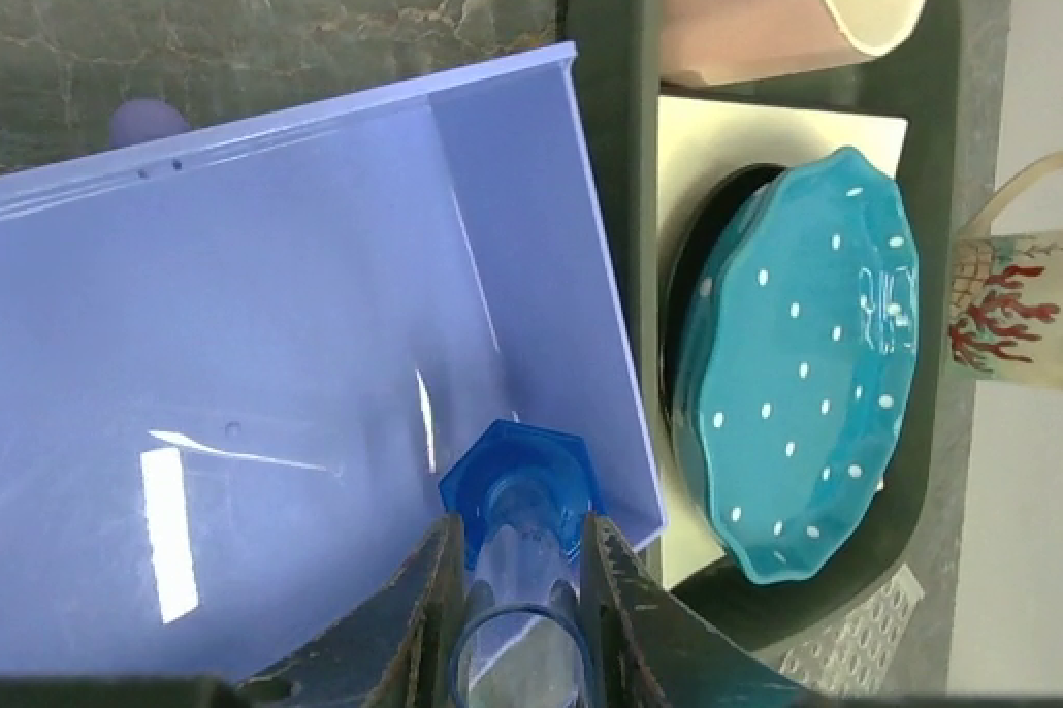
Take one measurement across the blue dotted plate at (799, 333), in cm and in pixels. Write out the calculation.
Physical size: about 18.5 cm
Edges: (745, 573), (846, 150)
Size in pixels = sqrt((846 - 745)^2 + (573 - 150)^2) = 435 px
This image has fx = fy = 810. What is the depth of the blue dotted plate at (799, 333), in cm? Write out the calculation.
Depth = focal length * physical size / size in pixels = 810 * 18.5 / 435 = 34.4 cm
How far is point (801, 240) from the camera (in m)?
0.359
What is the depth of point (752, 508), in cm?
37.4
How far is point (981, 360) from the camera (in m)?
0.453
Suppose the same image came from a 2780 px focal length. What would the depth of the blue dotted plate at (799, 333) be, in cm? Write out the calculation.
Depth = focal length * physical size / size in pixels = 2780 * 18.5 / 435 = 118.2 cm
